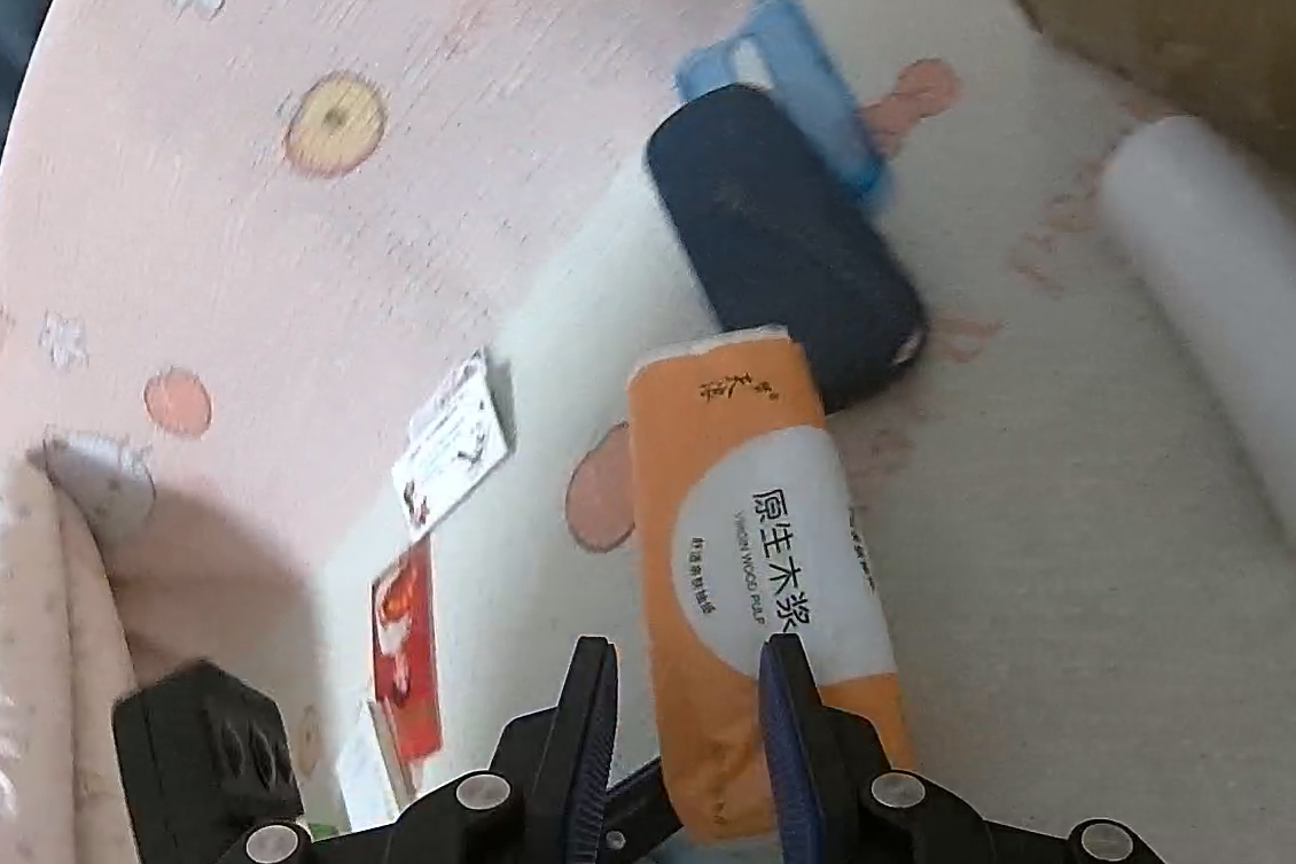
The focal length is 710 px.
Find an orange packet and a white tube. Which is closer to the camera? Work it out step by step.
Orange packet: pixel (744, 521), depth ≈ 13.9 cm
White tube: pixel (1266, 340), depth ≈ 9.5 cm
Depths: 9.5 < 13.9
Answer: white tube
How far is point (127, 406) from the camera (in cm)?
42.5
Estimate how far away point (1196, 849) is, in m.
0.105
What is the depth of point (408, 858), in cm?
6.4
